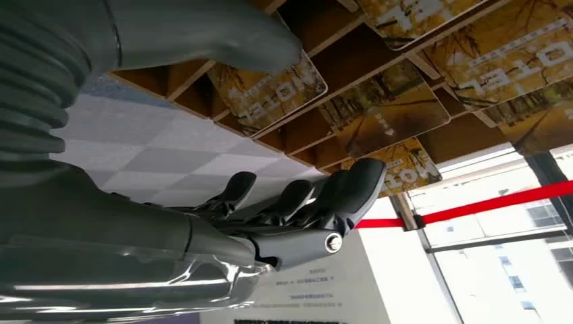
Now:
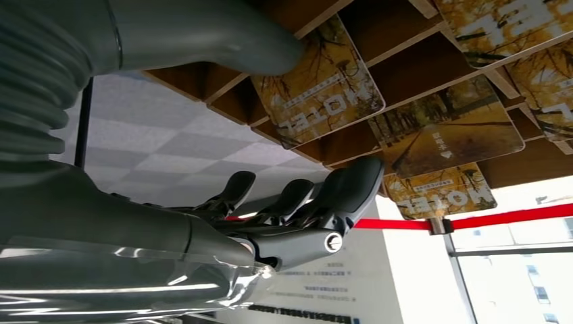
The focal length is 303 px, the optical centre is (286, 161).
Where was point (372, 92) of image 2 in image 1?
[315, 77]
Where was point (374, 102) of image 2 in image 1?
[318, 85]
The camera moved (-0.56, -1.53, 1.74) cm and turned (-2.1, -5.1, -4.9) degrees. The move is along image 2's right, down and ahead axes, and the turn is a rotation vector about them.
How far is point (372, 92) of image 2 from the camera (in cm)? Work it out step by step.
Match in image 1: (315, 77)
Lens distortion: small
Corrected for the turn = (315, 77) rotated by (2.1, 5.1, 4.9) degrees = (351, 68)
Shift in y = 68 - 92 = -24 px
Pixels from centre = 68 - 161 = -93 px
Depth = (focal length × move down - pixels from centre × move ahead) / shift = (303 × (-1.53) - (-93) × 1.74) / (-24) = (-463.59 - (-161.82)) / (-24) = -301.77 / (-24) = 12.6 cm
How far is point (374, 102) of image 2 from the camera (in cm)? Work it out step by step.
Match in image 1: (318, 85)
Lens distortion: small
Corrected for the turn = (318, 85) rotated by (2.1, 5.1, 4.9) degrees = (353, 76)
Shift in y = 76 - 102 = -26 px
Pixels from centre = 76 - 161 = -85 px
Depth = (focal length × move down - pixels from centre × move ahead) / shift = (303 × (-1.53) - (-85) × 1.74) / (-26) = (-463.59 - (-147.9)) / (-26) = -315.69 / (-26) = 12.1 cm
